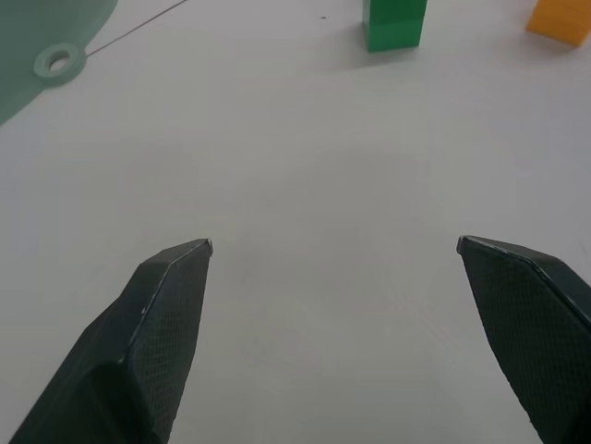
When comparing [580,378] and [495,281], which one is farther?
[495,281]

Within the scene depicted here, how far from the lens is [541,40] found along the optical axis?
7.72 inches

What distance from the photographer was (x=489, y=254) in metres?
0.086

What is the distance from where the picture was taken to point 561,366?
63mm

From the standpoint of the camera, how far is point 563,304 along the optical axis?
63mm

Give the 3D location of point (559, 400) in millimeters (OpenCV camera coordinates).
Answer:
(47, 31, 63)

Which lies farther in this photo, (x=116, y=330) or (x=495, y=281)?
(x=495, y=281)

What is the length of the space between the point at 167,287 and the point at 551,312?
0.071 m

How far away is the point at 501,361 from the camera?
0.261ft

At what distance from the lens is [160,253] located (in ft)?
0.269

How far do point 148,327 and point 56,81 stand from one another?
9.75 inches

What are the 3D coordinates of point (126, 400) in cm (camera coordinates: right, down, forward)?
(-2.7, 2.8, 5.8)

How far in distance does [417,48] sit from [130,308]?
0.678ft

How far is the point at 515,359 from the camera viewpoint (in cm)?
7.5

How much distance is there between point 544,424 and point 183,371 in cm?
7.0

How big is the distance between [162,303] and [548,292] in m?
0.072

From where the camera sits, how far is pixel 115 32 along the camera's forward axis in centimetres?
25.2

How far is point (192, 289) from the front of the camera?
0.084m

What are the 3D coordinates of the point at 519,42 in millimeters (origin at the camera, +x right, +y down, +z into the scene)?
(124, -100, 198)
